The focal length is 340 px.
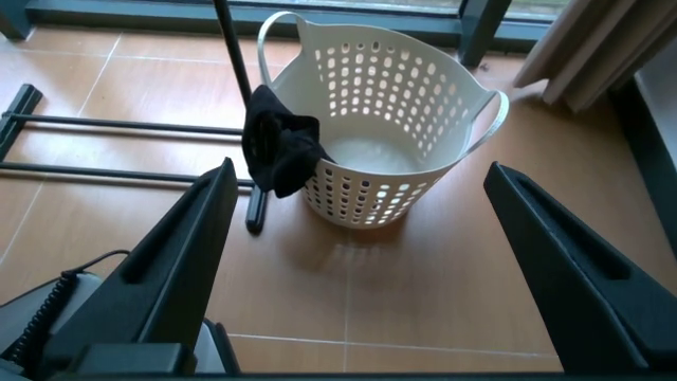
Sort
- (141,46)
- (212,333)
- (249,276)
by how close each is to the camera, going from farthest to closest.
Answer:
(141,46)
(249,276)
(212,333)

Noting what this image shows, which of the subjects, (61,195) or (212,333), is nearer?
(212,333)

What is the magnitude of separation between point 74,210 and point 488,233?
1.036 metres

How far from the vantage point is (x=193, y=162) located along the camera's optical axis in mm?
913

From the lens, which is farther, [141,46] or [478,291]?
[141,46]

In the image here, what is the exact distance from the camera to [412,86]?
806mm

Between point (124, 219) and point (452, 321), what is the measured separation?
815 mm

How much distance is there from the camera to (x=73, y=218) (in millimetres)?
837

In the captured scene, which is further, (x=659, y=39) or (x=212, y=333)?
(x=659, y=39)

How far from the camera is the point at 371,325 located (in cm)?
74.8

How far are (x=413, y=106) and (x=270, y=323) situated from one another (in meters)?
0.599

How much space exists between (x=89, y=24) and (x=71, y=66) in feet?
0.599

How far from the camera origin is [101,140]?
3.075 ft

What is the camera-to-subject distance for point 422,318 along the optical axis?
0.758 meters

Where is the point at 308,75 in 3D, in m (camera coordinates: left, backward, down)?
(0.069, -0.790, -0.266)

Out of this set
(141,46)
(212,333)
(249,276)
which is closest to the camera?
(212,333)

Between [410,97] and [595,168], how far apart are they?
0.587 meters

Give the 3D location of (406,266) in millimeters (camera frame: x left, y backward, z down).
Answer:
(-161, -811, 176)

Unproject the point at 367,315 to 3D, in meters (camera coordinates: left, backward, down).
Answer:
(-0.065, -0.757, 0.275)

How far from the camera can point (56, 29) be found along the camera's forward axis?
3.724 ft

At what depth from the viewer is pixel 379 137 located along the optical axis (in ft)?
3.021

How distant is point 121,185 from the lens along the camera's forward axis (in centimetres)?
88.2

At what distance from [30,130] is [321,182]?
0.896 meters
